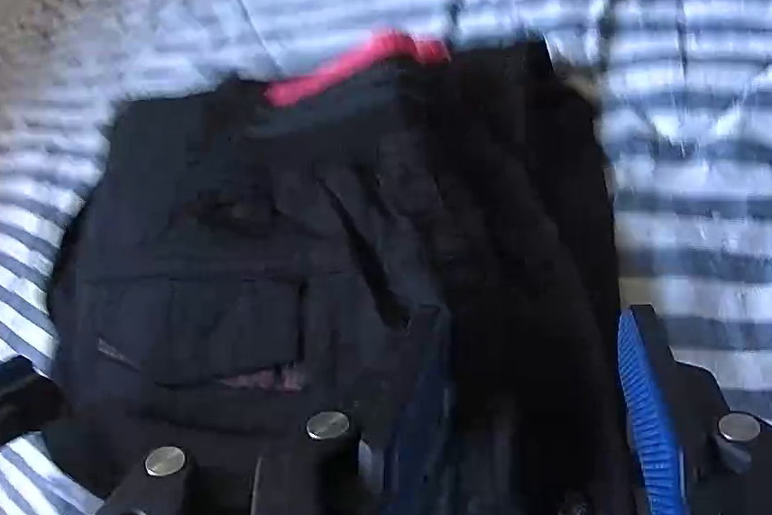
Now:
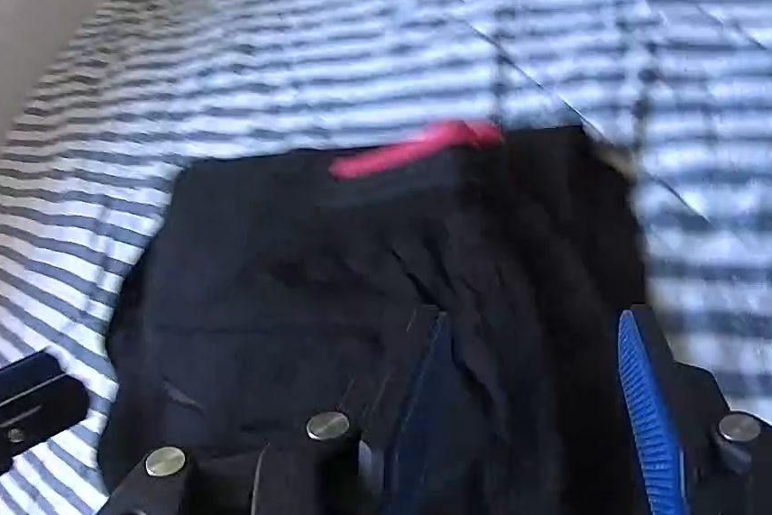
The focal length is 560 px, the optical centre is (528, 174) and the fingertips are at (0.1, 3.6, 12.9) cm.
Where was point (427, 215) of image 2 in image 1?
[364, 141]
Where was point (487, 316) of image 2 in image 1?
[431, 252]
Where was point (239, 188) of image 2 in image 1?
[174, 126]
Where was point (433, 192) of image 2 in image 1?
[368, 113]
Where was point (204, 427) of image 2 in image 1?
[134, 384]
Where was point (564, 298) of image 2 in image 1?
[519, 233]
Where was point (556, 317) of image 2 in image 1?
[510, 255]
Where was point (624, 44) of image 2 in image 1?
out of view
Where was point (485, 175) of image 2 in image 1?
[431, 94]
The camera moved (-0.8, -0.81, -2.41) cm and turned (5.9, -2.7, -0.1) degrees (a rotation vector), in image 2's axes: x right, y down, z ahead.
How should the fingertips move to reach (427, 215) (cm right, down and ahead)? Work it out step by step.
In image 1: (364, 141)
Lens distortion: too large to triangulate
Estimated depth ≈ 21.6 cm
Right of the camera = (x - centre x) * depth / focal length = (427 - 528) * 21.6 / 560 = -3.9 cm
Down from the camera = (y - centre y) * depth / focal length = (215 - 174) * 21.6 / 560 = 1.6 cm
From the fingertips = (right, down, depth) - fingertips = (-3.9, 1.6, 21.6) - (0.1, 3.6, 12.9) = (-4.0, -2.0, 8.7) cm
Would the fingertips close on that exact spot? no
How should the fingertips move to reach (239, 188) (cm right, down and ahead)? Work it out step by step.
In image 1: (174, 126)
Lens distortion: too large to triangulate
Estimated depth ≈ 26.5 cm
Right of the camera ≈ -15.2 cm
Down from the camera ≈ 0.7 cm
From the fingertips = (right, down, depth) - fingertips = (-15.2, 0.7, 26.5) - (0.1, 3.6, 12.9) = (-15.3, -2.9, 13.6) cm
Would the fingertips close on that exact spot? no
